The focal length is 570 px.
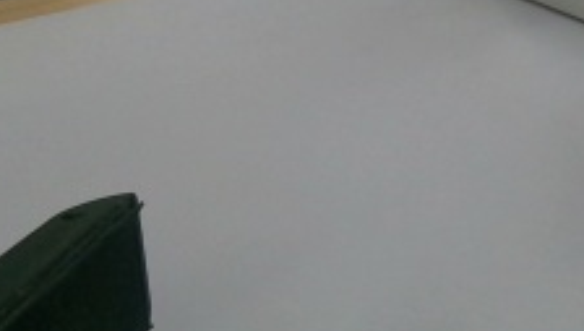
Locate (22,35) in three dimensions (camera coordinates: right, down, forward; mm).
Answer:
(-167, -81, 374)

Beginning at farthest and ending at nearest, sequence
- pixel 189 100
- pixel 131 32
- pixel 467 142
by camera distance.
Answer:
pixel 131 32, pixel 189 100, pixel 467 142

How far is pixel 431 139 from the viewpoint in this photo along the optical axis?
28.6cm

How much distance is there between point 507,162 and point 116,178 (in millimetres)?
185

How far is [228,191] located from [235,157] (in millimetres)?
25

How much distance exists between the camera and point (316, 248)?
226 millimetres

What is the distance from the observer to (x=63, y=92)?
0.319 m

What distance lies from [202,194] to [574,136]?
196 mm

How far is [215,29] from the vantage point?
0.385m

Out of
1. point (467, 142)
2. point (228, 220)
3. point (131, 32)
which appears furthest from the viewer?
point (131, 32)

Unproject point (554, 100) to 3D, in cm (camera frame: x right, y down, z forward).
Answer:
(15.3, -3.8, 31.8)

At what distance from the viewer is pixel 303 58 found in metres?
0.354

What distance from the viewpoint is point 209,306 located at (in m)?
0.204

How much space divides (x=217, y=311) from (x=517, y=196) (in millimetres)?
143

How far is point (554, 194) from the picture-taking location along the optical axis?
25.2 centimetres

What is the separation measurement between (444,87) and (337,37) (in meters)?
0.087

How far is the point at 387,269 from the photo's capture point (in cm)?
21.7

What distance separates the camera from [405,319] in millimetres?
198

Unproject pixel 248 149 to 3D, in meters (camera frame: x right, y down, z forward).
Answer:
(-0.020, -0.007, 0.279)

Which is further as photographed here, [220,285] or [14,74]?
[14,74]

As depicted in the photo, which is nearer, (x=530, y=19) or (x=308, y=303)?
(x=308, y=303)

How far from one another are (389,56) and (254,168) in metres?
0.139

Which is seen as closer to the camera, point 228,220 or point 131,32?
point 228,220
